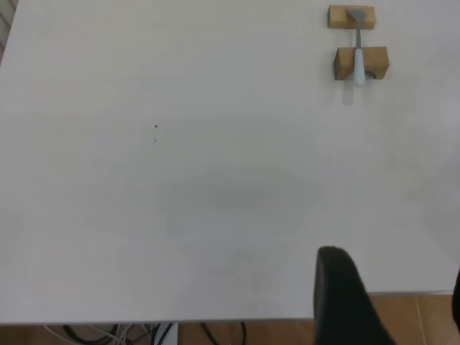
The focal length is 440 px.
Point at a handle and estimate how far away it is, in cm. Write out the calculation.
Pixel: (360, 75)
Opposite edges: (359, 48), (359, 85)
Size in pixels = 85 - 48 = 37 px
Real size ≈ 4.8 cm
Distance from the camera = focal length * real size / size in pixels = 440 * 4.8 / 37 = 57.1 cm
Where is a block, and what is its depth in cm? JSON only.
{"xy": [376, 55], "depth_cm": 55.8}
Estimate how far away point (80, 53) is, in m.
0.609
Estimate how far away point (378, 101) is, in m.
0.564
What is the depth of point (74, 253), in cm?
49.1
